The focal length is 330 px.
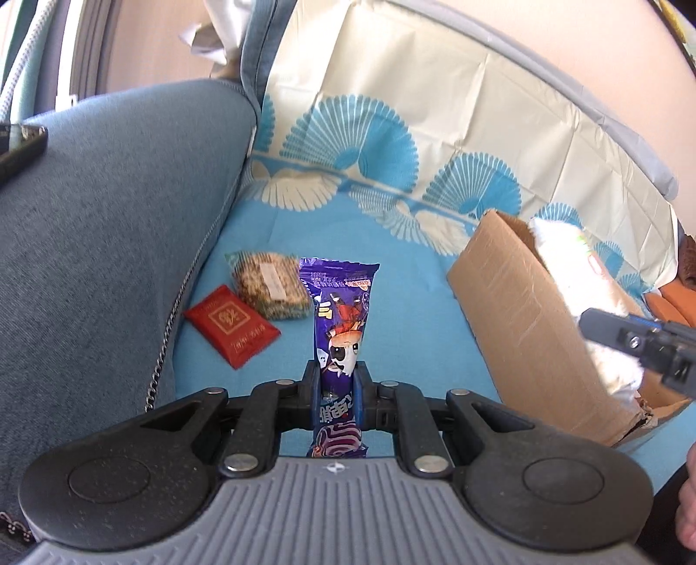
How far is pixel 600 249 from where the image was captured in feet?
2.52

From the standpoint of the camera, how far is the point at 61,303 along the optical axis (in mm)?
87

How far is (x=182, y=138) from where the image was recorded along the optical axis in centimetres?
22.2

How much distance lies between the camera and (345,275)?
0.15 metres

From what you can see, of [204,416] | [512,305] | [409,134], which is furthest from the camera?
[409,134]

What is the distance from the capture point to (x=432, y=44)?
1.592ft

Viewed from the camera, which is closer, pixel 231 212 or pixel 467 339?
pixel 467 339

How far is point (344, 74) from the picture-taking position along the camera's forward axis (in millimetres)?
492

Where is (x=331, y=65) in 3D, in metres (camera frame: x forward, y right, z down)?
(0.479, -0.012, -0.404)

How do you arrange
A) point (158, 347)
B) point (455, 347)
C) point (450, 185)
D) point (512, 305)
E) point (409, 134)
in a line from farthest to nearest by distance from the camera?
point (450, 185), point (409, 134), point (455, 347), point (512, 305), point (158, 347)

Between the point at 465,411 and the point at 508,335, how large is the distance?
291 mm

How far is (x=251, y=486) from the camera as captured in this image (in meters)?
0.05

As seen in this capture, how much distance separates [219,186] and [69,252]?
243 millimetres

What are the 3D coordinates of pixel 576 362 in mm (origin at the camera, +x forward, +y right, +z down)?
(228, 214, 64)

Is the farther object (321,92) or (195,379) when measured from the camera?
(321,92)

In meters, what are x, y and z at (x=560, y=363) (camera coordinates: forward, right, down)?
(0.246, 0.209, 0.069)

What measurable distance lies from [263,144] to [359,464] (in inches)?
22.57

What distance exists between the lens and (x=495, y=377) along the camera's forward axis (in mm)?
332

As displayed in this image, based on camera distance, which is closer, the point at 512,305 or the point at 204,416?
the point at 204,416

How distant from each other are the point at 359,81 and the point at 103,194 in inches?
20.90

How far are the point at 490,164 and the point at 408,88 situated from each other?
0.24m

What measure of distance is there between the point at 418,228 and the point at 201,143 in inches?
16.93

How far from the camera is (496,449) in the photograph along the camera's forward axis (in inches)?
2.39
